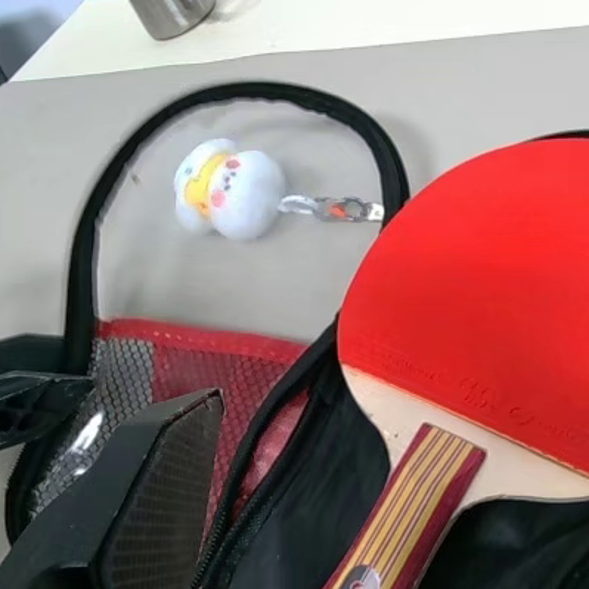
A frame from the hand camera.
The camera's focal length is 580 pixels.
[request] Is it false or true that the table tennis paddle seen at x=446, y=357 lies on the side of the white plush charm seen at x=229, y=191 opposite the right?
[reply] false
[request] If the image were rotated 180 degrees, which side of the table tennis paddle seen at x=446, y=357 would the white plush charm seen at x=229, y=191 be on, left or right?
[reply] right
